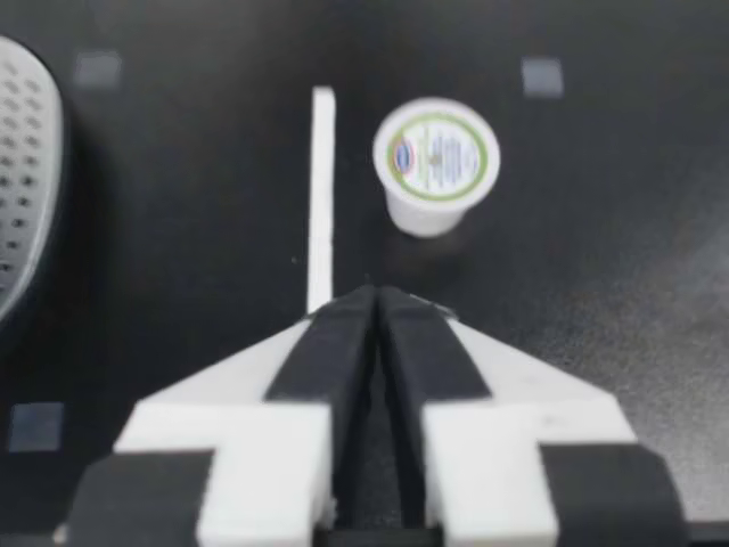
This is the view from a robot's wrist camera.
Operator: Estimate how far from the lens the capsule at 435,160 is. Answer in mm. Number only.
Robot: 293
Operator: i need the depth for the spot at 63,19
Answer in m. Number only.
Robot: 0.358
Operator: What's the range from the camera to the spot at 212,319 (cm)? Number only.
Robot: 30.2
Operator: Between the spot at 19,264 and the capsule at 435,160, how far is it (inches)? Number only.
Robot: 6.5
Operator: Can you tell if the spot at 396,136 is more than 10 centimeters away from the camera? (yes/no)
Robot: Yes.
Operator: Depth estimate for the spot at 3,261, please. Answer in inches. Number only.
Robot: 10.8
